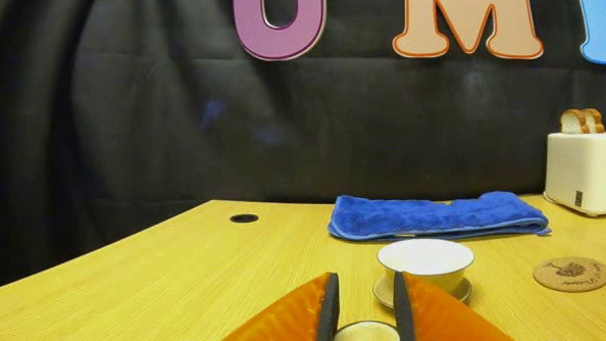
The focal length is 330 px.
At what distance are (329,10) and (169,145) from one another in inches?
19.61

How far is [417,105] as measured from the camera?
2.026ft

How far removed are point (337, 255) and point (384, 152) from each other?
31.6cm

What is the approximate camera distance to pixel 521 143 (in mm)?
586

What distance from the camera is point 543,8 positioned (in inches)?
19.72

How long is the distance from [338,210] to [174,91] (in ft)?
1.61

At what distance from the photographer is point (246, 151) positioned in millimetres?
731

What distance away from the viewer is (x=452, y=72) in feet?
1.92

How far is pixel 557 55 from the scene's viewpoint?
0.52 metres

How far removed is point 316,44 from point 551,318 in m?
0.65

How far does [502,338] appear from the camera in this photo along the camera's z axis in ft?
0.25

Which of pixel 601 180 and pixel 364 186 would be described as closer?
pixel 601 180

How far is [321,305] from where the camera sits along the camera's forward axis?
0.382ft

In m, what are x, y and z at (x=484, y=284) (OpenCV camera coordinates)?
(0.185, 0.146, 0.293)

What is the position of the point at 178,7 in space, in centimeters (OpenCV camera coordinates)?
(-32.7, -42.8, 66.5)

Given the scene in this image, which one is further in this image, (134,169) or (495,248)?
(134,169)

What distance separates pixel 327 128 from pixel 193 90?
13.06 inches

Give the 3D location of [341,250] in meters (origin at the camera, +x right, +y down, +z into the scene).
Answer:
(0.050, 0.130, 0.449)

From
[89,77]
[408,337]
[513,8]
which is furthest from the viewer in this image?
[89,77]

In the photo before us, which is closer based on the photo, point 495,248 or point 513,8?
point 495,248

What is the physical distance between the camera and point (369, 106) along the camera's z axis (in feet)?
2.10

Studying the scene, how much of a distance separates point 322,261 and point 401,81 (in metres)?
0.43

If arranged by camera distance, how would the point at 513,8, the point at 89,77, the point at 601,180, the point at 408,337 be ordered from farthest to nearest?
the point at 89,77 → the point at 513,8 → the point at 601,180 → the point at 408,337
